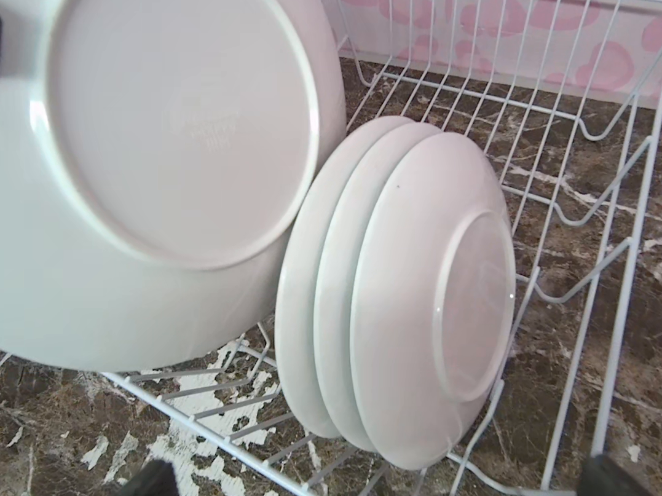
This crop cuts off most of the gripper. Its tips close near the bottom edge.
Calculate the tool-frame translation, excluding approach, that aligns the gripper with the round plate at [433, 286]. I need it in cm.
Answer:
Right: 3.2 cm, down: 2.4 cm.
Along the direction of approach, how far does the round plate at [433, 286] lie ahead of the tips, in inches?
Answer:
Approximately 4.6 in.
